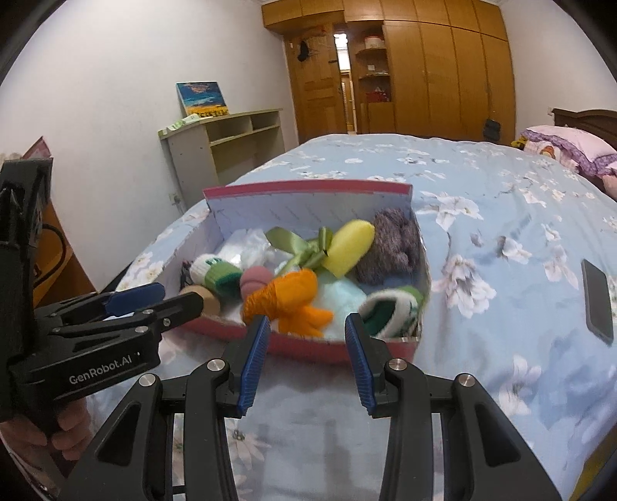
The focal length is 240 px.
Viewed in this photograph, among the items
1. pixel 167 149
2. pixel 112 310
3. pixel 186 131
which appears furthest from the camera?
pixel 167 149

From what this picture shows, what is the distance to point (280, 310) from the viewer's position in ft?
0.518

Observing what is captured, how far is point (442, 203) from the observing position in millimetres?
334

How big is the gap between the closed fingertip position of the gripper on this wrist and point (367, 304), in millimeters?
54

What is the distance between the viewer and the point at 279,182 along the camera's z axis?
27.1 cm

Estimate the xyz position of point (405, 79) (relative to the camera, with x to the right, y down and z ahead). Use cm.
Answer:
(110.1, -203.8, 197.3)

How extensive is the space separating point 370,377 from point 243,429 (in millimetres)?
137

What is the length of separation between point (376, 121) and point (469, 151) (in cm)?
213.3

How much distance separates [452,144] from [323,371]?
127.5 centimetres

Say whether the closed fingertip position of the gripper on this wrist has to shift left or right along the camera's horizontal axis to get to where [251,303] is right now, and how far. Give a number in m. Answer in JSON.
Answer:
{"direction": "left", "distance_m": 0.040}

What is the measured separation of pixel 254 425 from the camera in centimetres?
14.7

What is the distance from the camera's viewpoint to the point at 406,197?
231 millimetres

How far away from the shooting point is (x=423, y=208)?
0.337 m

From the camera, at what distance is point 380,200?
246 mm

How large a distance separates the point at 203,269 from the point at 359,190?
187 mm

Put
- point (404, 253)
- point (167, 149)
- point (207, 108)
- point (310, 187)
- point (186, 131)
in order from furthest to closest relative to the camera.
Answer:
point (207, 108), point (167, 149), point (186, 131), point (310, 187), point (404, 253)

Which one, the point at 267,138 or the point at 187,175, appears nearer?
the point at 187,175

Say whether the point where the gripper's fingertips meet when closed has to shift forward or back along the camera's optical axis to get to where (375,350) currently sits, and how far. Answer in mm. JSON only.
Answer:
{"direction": "back", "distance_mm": 45}

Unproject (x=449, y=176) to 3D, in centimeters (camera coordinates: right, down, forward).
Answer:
(35.8, -20.9, 50.4)

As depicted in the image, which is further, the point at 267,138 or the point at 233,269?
the point at 267,138

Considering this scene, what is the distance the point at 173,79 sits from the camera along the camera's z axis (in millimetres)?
1134

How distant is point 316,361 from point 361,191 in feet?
0.583

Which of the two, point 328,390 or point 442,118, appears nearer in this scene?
point 328,390

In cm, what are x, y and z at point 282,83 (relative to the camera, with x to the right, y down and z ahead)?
(-35.3, -241.0, 261.6)

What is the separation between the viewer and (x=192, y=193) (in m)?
1.459

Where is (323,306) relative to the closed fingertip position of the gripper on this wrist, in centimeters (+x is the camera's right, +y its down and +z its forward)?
(1.2, 0.5, 7.3)

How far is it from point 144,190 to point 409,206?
61.00 inches
